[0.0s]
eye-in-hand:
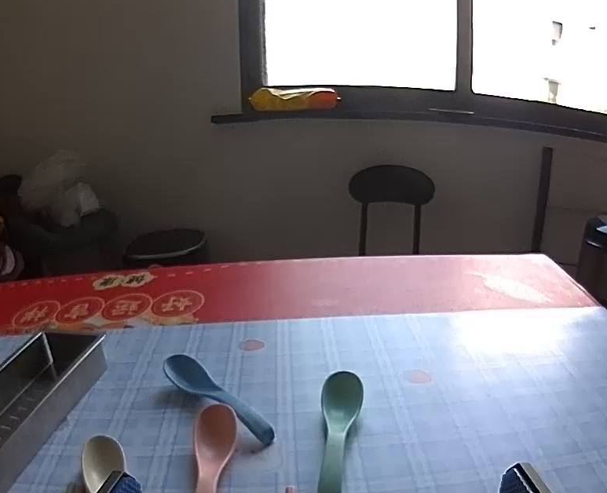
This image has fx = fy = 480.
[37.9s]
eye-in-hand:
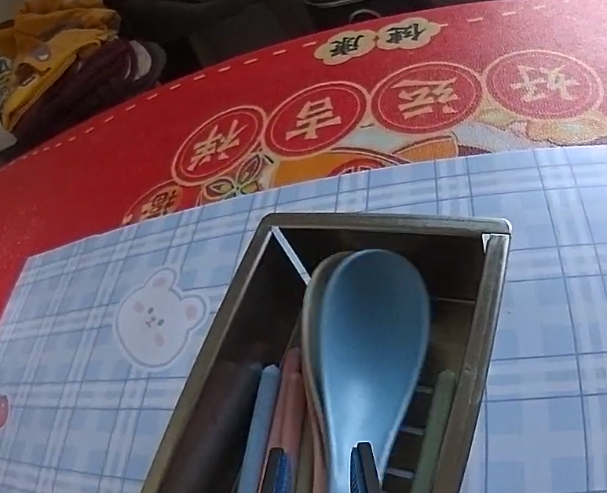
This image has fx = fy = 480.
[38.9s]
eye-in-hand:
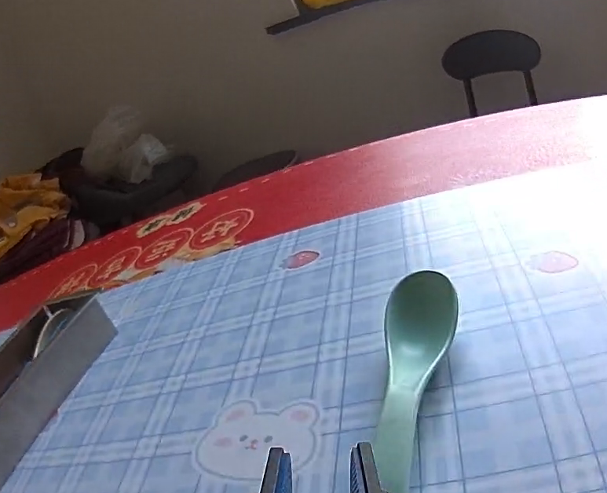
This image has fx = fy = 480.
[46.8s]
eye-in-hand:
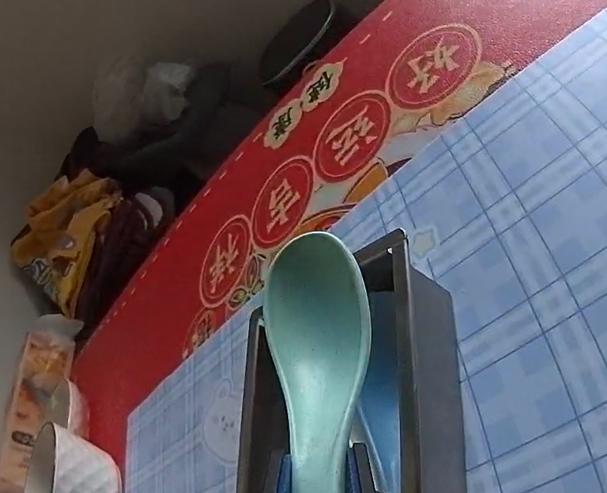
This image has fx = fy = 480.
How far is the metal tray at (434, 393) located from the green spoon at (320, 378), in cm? Approx. 4.5 centimetres.
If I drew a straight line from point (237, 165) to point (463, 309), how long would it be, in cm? Approx. 32.1 centimetres.
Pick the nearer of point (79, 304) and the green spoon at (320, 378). The green spoon at (320, 378).
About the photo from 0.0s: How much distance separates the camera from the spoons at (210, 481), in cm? Approx. 30.5 centimetres.
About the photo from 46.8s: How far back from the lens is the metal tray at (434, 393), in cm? Approx. 15.3 centimetres.
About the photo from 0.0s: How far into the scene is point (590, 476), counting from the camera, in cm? Approx. 30.3 centimetres.
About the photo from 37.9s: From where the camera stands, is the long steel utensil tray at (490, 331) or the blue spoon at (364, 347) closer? The long steel utensil tray.
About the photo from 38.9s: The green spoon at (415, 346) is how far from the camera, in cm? Approx. 21.5 centimetres.
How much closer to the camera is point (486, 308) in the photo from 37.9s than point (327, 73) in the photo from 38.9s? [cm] 109.2 centimetres.
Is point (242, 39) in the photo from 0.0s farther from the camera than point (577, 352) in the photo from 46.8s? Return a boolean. True
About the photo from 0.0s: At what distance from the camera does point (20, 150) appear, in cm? Approx. 135.5 centimetres.
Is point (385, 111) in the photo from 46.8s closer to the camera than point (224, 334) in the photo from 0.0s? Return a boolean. True
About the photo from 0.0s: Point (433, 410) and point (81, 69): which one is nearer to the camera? Point (433, 410).
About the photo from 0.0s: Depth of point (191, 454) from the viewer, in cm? Approx. 35.7 centimetres.
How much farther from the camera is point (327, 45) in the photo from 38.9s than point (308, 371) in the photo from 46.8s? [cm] 105.9 centimetres.
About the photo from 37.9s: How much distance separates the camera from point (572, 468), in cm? Approx. 12.7 centimetres.
